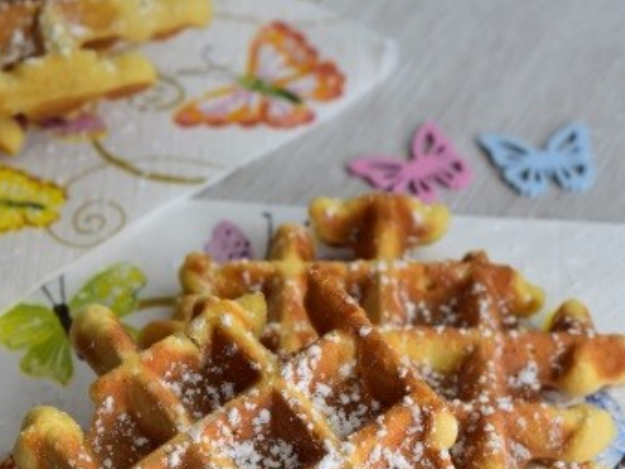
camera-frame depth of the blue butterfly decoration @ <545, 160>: 67 cm
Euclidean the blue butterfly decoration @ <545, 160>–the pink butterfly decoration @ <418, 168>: 4 cm
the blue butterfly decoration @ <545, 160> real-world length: 3 cm
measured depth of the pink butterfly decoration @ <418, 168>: 66 cm
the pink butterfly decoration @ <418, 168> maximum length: 3 cm
